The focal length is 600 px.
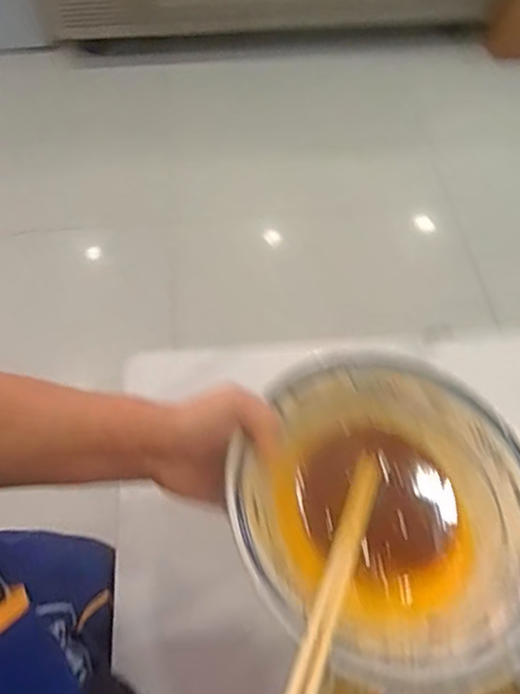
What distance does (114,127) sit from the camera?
7.151 feet

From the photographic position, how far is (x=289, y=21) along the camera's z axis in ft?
5.818

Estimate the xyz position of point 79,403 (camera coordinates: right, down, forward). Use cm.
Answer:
(-12.2, 3.2, 40.9)

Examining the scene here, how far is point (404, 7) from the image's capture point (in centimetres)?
172.7

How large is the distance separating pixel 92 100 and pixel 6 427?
198.4cm

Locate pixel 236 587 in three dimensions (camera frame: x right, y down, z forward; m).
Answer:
(-0.026, 0.202, 0.595)

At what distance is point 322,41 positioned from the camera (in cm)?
182.8

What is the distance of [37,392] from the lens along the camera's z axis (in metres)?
0.406

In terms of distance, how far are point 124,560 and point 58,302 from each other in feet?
4.332

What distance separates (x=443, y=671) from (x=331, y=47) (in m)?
1.880

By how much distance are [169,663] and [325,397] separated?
277 mm

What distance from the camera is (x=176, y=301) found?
1987mm

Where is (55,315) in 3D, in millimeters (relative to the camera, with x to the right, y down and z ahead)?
(-639, -115, 1828)

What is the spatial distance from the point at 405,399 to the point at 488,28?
5.944 ft

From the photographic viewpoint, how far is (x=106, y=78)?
195.7 centimetres

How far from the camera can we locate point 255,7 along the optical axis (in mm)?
1741

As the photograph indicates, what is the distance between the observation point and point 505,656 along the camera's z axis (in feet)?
1.207
